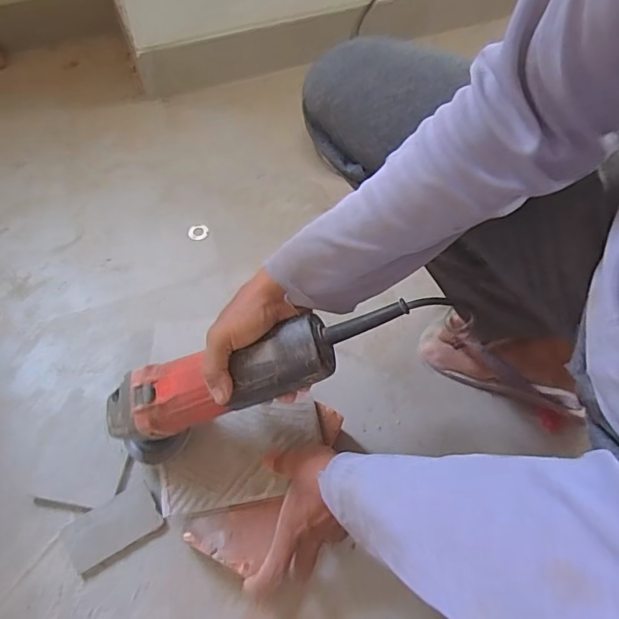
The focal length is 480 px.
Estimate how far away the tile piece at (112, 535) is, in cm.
50.5
